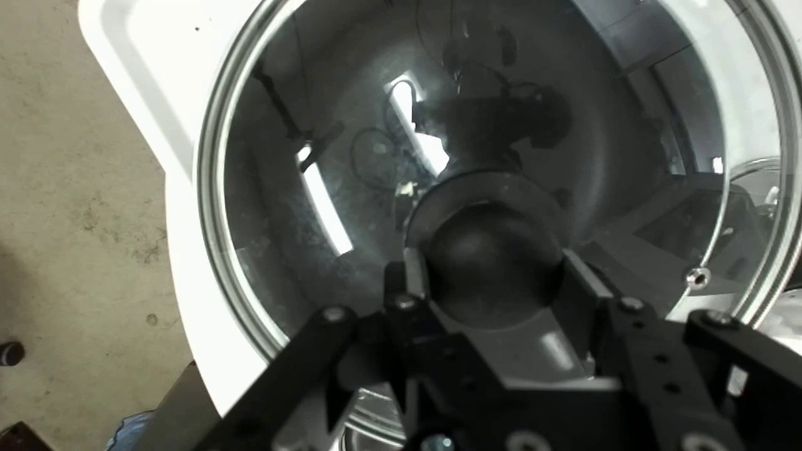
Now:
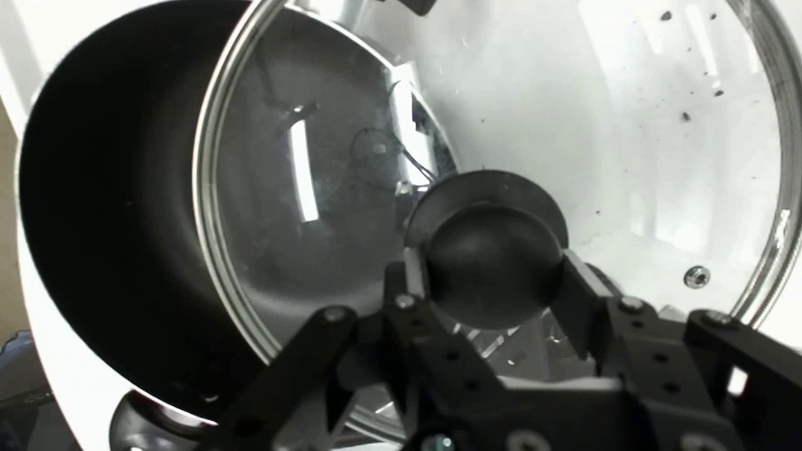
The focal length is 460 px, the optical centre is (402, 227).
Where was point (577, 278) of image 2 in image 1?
on the gripper
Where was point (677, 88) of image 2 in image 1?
out of view
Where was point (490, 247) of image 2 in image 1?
moved
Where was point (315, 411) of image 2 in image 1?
on the gripper
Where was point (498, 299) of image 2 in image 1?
moved
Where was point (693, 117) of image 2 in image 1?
out of view
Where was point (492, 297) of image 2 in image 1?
moved
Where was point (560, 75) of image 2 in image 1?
out of view
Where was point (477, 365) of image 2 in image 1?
on the gripper
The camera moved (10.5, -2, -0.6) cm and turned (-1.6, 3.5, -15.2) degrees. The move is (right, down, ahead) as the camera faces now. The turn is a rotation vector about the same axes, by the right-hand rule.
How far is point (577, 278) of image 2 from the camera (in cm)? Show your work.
Match in image 1: it moves with the camera, so can't triangulate
Estimated depth ~ 14.6 cm
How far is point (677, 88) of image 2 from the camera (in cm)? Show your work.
Match in image 1: out of view, so can't triangulate
Estimated depth ~ 29.2 cm
